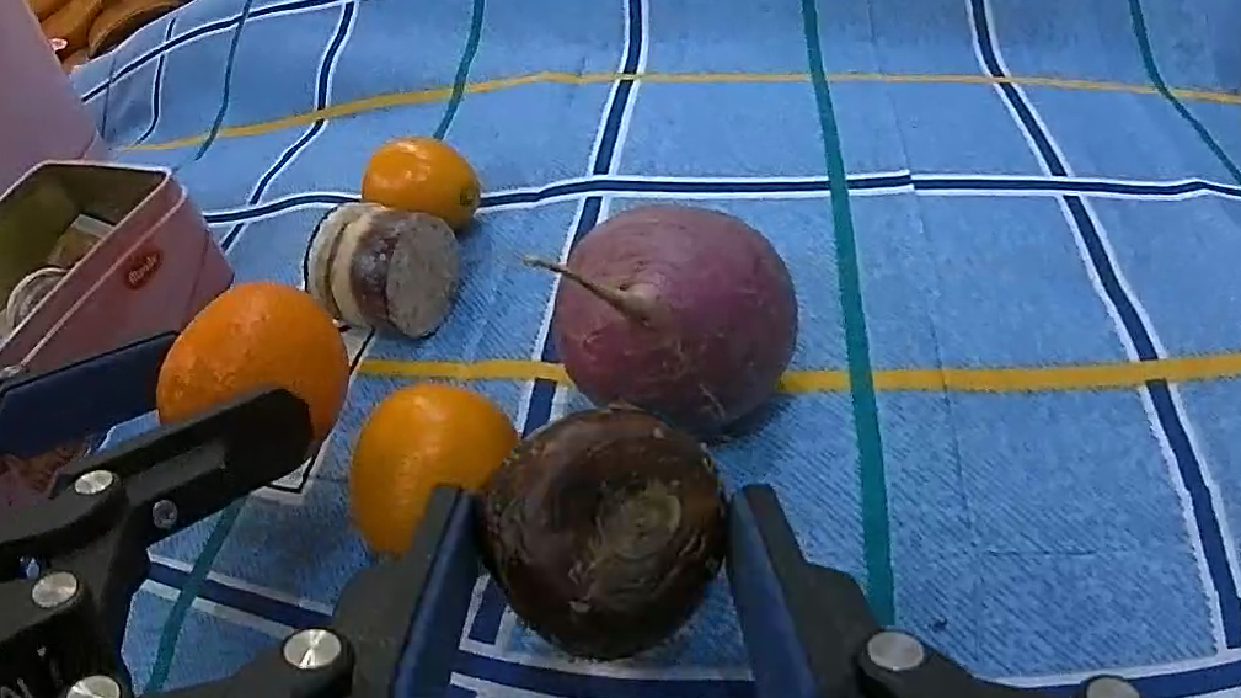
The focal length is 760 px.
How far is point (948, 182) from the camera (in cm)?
21.5
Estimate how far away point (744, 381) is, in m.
0.148
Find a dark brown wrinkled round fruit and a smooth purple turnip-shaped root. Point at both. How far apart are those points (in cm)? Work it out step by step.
Dark brown wrinkled round fruit: at (605, 529), depth ≈ 11.0 cm
Smooth purple turnip-shaped root: at (673, 320), depth ≈ 14.1 cm
Difference in the image plane ≈ 3.3 cm
Depth difference = 14.1 - 11.0 = 3.1 cm
Distance = √(difference in the image plane² + depth difference²) = √(3.3² + 3.1²) = 4.5 cm
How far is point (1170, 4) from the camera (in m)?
0.241
